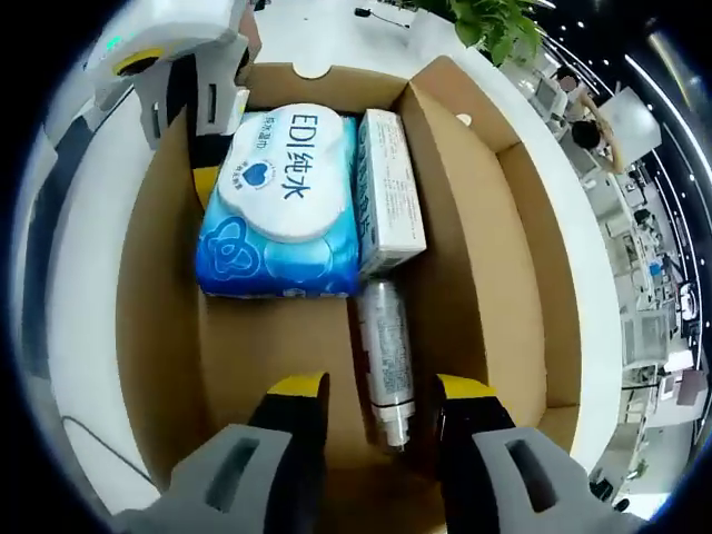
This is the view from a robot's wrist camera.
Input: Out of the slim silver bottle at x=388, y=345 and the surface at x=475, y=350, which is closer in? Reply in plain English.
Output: The surface at x=475, y=350 sits closer.
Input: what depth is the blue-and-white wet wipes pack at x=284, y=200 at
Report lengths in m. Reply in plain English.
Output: Roughly 0.110 meters.
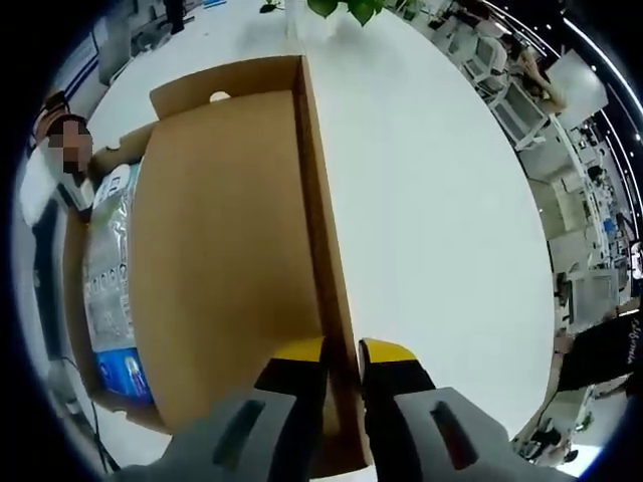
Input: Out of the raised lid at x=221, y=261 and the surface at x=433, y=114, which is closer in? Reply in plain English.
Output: The raised lid at x=221, y=261 sits closer.
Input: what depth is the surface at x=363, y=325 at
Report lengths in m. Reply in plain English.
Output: Roughly 0.208 meters.
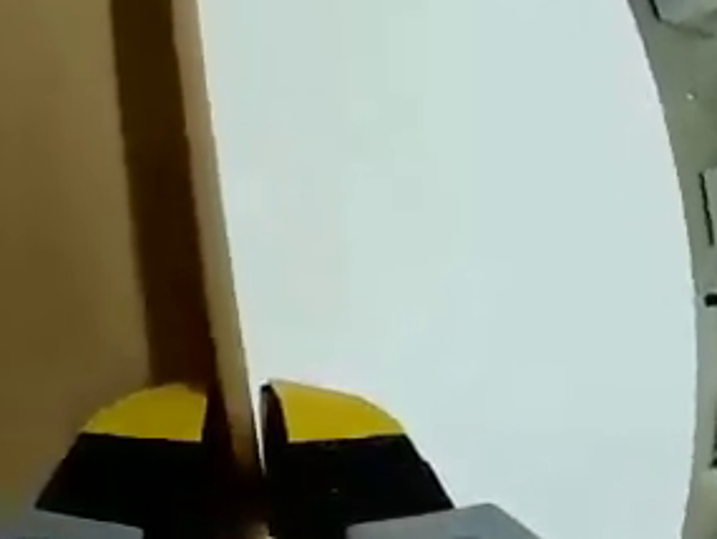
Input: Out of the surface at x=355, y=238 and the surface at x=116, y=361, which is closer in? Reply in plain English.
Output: The surface at x=116, y=361 sits closer.
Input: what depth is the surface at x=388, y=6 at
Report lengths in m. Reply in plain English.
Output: Roughly 0.329 meters.
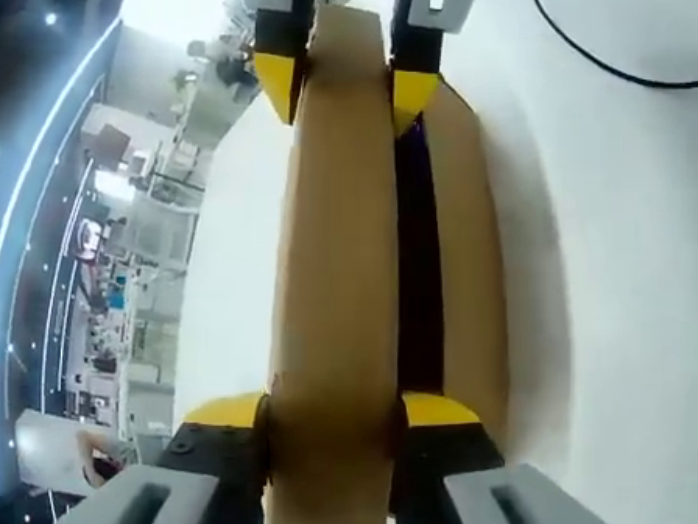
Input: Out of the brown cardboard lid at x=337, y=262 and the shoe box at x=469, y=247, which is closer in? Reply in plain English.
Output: The brown cardboard lid sits closer.
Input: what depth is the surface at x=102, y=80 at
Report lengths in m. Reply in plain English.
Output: Roughly 3.268 meters.
